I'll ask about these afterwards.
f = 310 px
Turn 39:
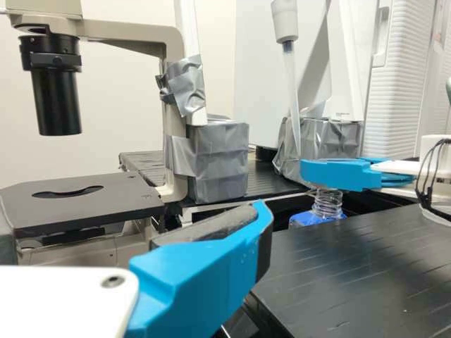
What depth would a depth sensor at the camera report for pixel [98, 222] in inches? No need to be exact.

13 inches.

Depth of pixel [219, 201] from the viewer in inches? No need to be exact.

17 inches.

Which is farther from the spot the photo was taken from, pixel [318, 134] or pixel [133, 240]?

Pixel [318, 134].

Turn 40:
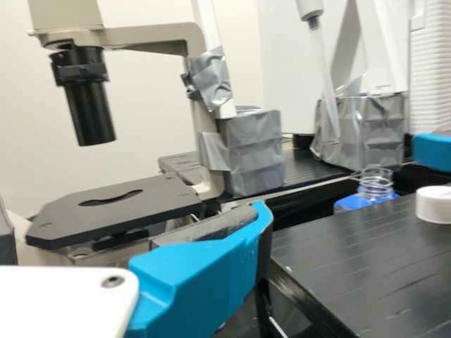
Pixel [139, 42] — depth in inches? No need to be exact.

14 inches.

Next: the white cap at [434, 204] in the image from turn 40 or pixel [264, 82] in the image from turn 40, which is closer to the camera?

The white cap at [434, 204] in the image from turn 40.

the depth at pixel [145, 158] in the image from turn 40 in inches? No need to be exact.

44 inches.

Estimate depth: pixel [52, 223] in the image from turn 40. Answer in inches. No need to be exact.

14 inches.

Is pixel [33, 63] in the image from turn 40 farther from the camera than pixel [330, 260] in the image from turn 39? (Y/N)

Y.

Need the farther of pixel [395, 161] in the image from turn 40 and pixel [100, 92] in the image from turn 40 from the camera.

Pixel [395, 161] in the image from turn 40.

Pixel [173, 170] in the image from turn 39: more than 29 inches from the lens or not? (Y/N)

N.

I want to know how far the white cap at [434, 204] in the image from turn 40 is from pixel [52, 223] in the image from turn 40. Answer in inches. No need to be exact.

15 inches.

